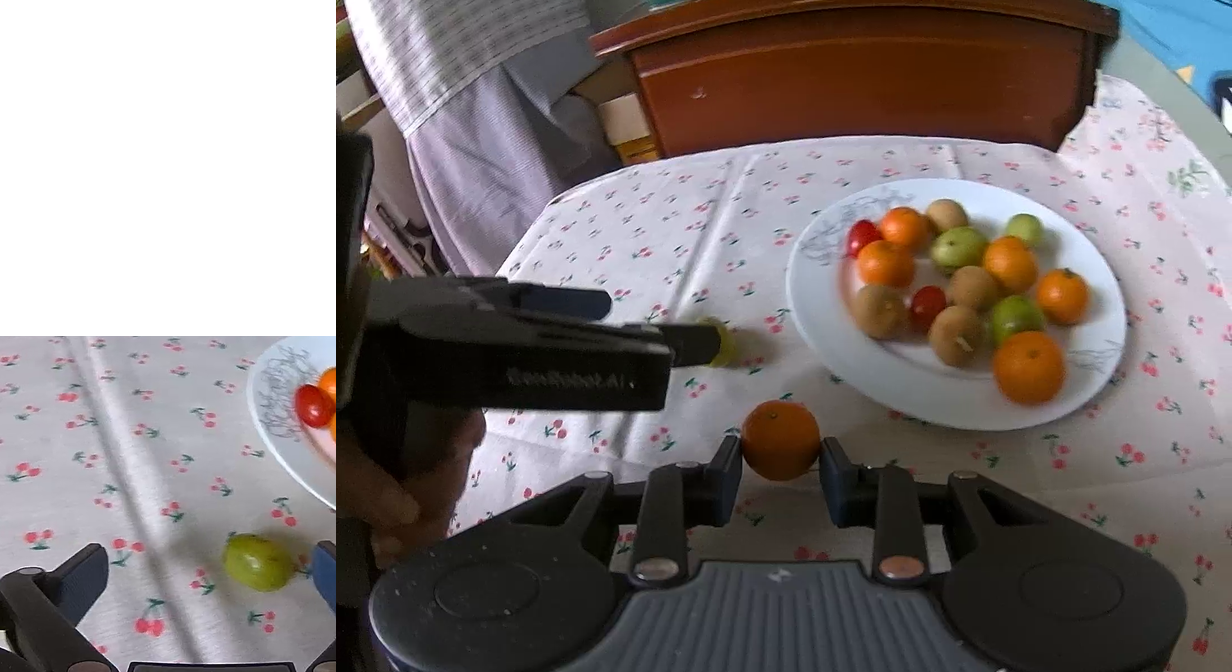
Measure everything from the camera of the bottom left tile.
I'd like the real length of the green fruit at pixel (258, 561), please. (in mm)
about 32 millimetres

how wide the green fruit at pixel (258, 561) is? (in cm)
about 2.3 centimetres

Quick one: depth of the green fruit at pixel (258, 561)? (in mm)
about 171 millimetres

